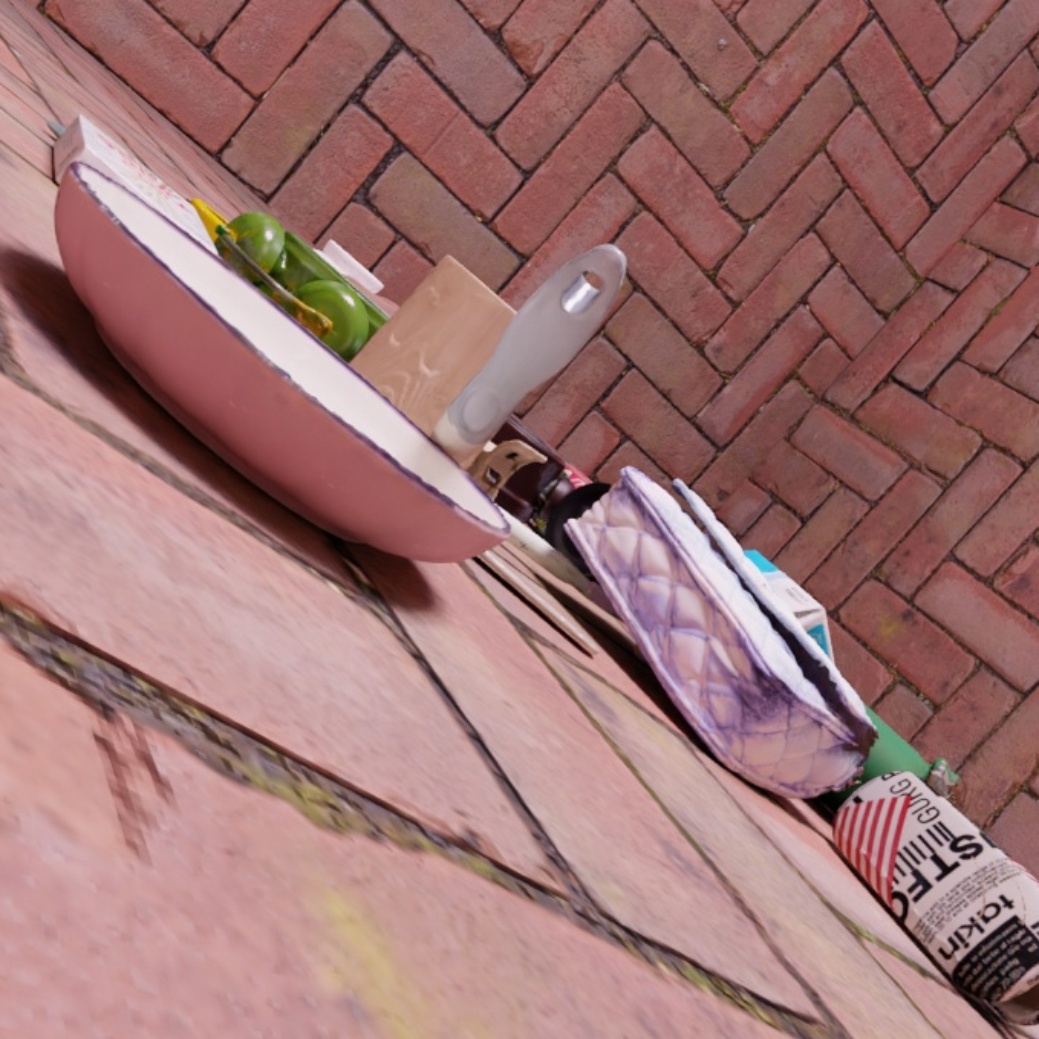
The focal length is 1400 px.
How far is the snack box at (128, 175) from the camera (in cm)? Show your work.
Edge pixels: (52, 164), (211, 236)
True size ≈ 9.7 cm
Apparent size = sqrt((211 - 52)^2 + (236 - 164)^2) = 175 px
Distance from the camera = focal length * true size / apparent size = 1400 * 9.7 / 175 = 77.6 cm
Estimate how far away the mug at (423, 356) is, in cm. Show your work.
Edge pixels: (487, 286), (389, 400)
True size ≈ 8.1 cm
Apparent size = sqrt((487 - 389)^2 + (400 - 286)^2) = 150 px
Distance from the camera = focal length * true size / apparent size = 1400 * 8.1 / 150 = 75.6 cm
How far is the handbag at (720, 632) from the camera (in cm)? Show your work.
Edge pixels: (606, 489), (843, 787)
True size ≈ 21.5 cm
Apparent size = sqrt((843 - 606)^2 + (787 - 489)^2) = 381 px
Distance from the camera = focal length * true size / apparent size = 1400 * 21.5 / 381 = 79.0 cm
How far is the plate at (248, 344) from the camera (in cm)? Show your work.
Edge pixels: (56, 197), (487, 551)
True size ≈ 19.5 cm
Apparent size = sqrt((487 - 56)^2 + (551 - 197)^2) = 558 px
Distance from the camera = focal length * true size / apparent size = 1400 * 19.5 / 558 = 48.9 cm
